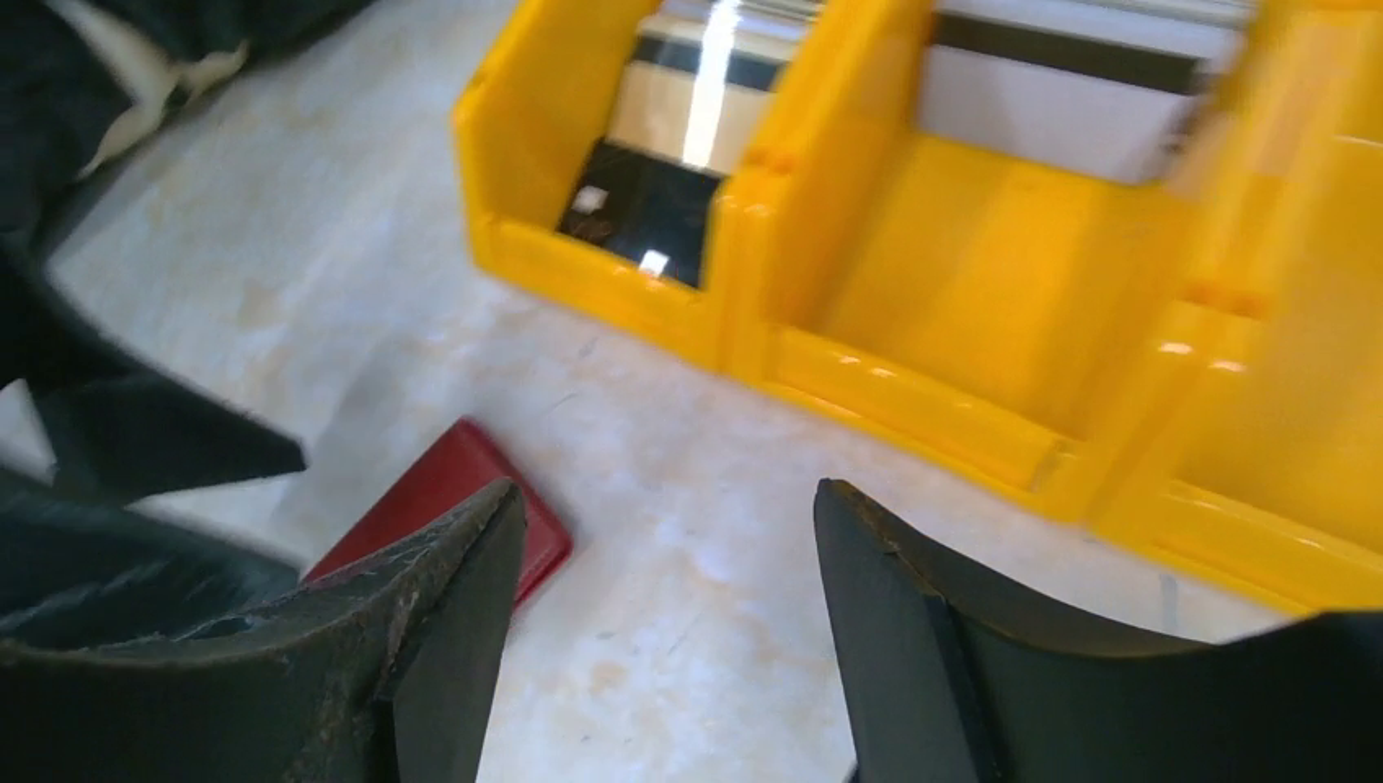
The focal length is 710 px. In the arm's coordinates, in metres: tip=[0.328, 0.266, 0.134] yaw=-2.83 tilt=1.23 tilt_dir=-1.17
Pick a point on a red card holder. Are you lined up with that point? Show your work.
Red card holder: pixel (463, 464)
Spot straight below the gripper: (760, 560)
Error right in the picture: about -0.114 m
Error up in the picture: about 0.039 m
Picture right, in the arm's axes = (cos(yaw), sin(yaw)) = (cos(-2.83), sin(-2.83)) = (-0.952, -0.307)
Picture up, in the arm's axes = (-sin(yaw), cos(yaw)) = (0.307, -0.952)
Move = error right * picture right + error up * picture up = -0.114 * (-0.952, -0.307) + 0.039 * (0.307, -0.952) = (0.121, -0.002) m
Target = tip + move = (0.328, 0.266) + (0.121, -0.002) = (0.449, 0.264) m
Length of the move = sqrt(0.121^2 + (-0.002)^2) = 0.121 m
Lined up (within 0.02 m)? 0.121 >= 0.02, so no
